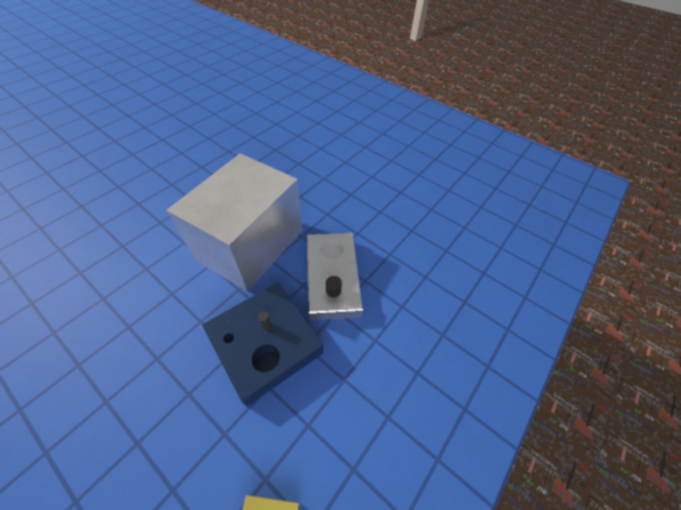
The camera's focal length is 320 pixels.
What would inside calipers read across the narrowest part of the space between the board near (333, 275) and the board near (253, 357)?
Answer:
0.6cm.
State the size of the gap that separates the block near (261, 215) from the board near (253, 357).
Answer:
1.6cm.
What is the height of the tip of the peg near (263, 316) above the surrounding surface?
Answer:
1.5cm.
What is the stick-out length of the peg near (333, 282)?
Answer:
1.1cm.
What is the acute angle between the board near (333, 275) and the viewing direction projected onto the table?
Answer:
7 deg.
